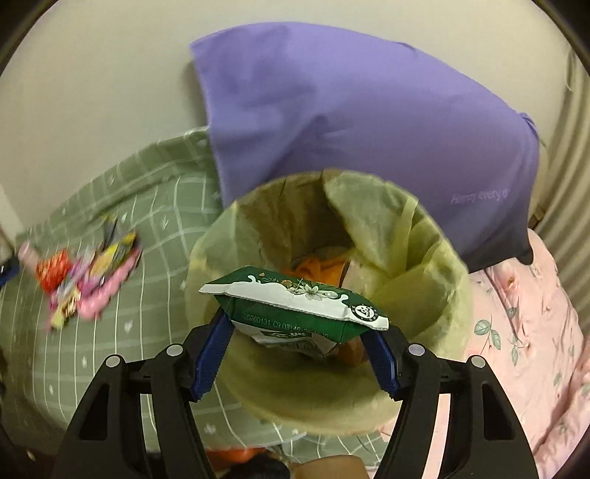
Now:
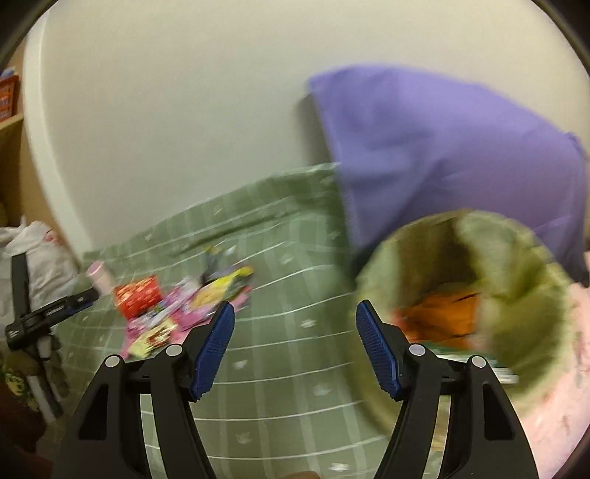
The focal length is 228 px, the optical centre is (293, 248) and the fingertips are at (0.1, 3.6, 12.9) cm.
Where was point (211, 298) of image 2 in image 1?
[103, 265]
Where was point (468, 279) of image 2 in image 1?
[349, 245]
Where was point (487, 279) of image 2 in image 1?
[364, 247]
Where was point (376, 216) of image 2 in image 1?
[244, 177]
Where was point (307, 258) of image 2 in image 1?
[180, 221]
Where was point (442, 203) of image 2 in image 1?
[320, 164]
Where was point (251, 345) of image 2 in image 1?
[138, 307]
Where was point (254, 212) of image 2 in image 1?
[143, 178]
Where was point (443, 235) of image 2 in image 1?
[310, 197]
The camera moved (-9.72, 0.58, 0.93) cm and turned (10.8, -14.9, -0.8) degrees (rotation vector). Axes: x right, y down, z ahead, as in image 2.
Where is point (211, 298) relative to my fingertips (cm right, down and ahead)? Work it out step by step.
Same point in image 1: (103, 265)
Lens distortion: too large to triangulate
Depth ≈ 30.4 cm
Right of the camera ≈ -11.7 cm
Down from the camera ≈ 7.1 cm
Offset = (right, down, depth) − fingertips = (-11.7, 7.1, 30.4) − (0.1, 3.6, 12.9) = (-11.8, 3.5, 17.5) cm
Between the fingers? no
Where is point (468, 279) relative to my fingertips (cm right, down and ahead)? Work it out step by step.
Same point in image 1: (349, 245)
Lens distortion: too large to triangulate
Depth ≈ 22.1 cm
Right of the camera ≈ 21.9 cm
Down from the camera ≈ 3.9 cm
Offset = (right, down, depth) − fingertips = (21.9, 3.9, 22.1) − (0.1, 3.6, 12.9) = (21.8, 0.3, 9.2) cm
Between the fingers? no
